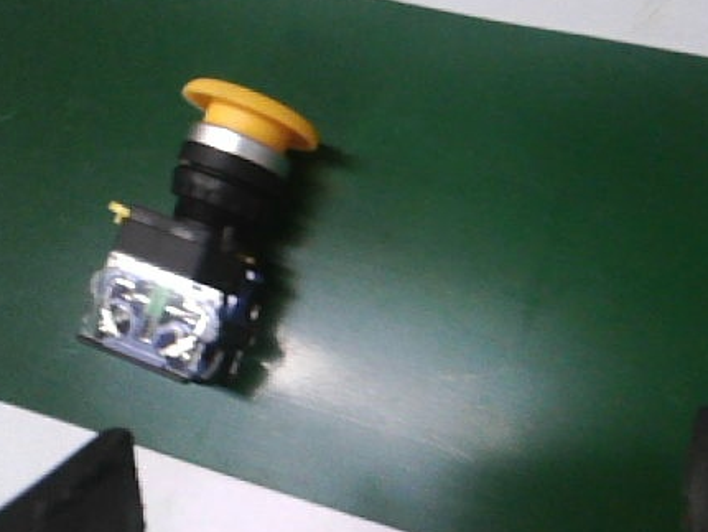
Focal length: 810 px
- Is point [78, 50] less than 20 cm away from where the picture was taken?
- No.
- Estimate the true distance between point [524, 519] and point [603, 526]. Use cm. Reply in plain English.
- In the real scene, point [524, 519] and point [603, 526] are separated by 2.0 cm, point to point.
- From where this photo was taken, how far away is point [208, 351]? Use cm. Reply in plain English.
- Point [208, 351] lies at roughly 21.4 cm from the camera.
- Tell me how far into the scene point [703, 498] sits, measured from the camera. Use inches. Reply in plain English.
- From the viewpoint of this photo, point [703, 498] is 4.2 in away.
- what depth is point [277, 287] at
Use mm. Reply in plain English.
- Relative to the camera, point [277, 287] sits at a depth of 237 mm.
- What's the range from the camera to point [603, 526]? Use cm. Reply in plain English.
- The z-distance from the camera to point [603, 526] is 20.4 cm.
